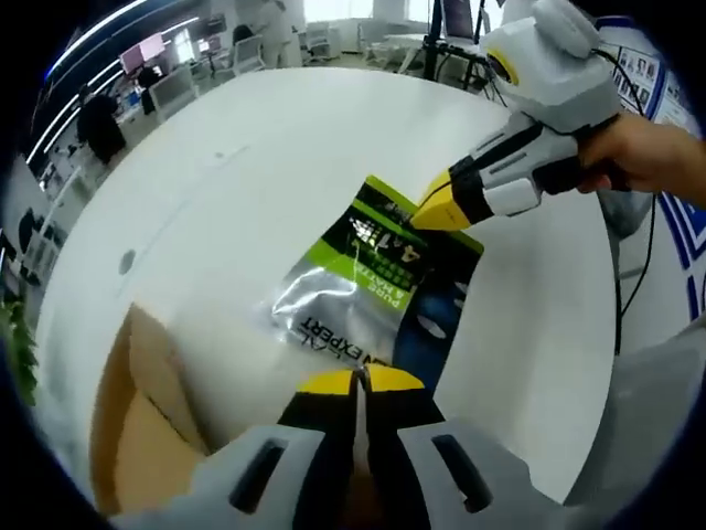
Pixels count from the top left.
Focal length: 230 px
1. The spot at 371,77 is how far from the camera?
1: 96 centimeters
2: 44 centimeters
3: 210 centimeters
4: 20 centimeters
2
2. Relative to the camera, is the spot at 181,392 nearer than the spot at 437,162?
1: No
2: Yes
2
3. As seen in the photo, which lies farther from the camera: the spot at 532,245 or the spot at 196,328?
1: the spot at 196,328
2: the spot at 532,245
2
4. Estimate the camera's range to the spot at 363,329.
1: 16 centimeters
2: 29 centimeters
1
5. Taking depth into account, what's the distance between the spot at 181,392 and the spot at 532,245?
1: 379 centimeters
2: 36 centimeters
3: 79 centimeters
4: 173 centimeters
2
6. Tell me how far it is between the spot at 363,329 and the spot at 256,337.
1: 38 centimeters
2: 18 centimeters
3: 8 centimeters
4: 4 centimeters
3
